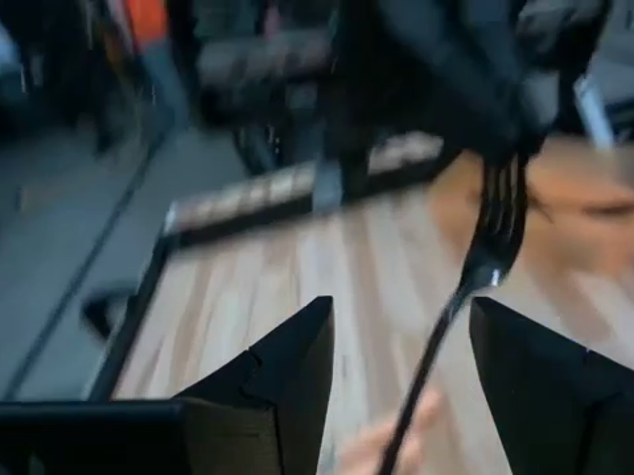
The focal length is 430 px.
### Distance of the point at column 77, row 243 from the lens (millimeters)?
Estimated at 2963 millimeters.

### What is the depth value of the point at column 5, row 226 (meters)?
I'd say 3.615 meters.

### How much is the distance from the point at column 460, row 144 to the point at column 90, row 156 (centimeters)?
Looks like 474.7 centimeters.

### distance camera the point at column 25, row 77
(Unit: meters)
Estimated at 4.026 meters.

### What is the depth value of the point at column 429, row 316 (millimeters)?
492 millimeters.

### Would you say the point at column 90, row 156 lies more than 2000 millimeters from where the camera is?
yes

